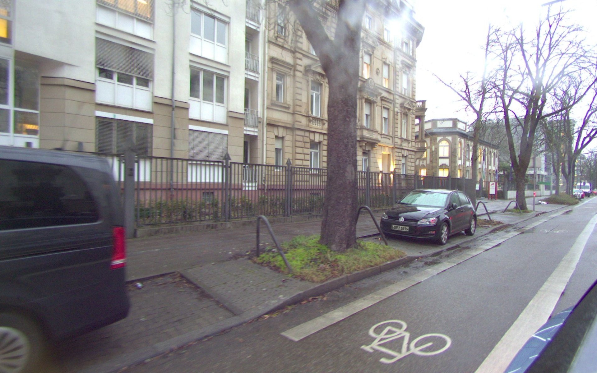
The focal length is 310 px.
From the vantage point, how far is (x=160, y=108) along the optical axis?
1362 cm

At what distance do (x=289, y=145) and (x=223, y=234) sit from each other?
1145cm

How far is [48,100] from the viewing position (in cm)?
1122

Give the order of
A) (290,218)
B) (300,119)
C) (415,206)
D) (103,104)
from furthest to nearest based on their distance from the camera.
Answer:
(300,119) > (103,104) > (290,218) > (415,206)

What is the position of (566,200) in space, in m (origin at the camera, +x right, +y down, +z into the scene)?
(26.58, 1.64, 30.22)

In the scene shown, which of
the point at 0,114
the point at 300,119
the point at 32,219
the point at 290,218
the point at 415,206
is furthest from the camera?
the point at 300,119

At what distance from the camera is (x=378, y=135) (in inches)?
1003

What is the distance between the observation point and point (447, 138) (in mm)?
38969

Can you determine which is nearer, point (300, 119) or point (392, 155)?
point (300, 119)

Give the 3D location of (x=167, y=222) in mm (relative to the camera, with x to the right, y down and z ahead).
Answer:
(-3905, 1160, 9455)

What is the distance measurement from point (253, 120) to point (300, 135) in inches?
137

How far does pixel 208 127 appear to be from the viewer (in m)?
15.2

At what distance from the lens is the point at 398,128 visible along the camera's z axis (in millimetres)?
27920

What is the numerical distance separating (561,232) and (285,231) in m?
9.23

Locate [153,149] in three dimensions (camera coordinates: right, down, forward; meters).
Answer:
(-6.13, -1.39, 13.43)

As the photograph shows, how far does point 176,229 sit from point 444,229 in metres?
7.09

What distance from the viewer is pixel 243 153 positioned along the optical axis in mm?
17514

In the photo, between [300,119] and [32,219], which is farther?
[300,119]

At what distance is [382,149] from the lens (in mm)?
26394

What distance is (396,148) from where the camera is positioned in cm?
2774

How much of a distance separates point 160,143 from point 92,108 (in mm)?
2759

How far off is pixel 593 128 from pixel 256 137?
39563mm

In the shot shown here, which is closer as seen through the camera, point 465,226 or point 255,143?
point 465,226
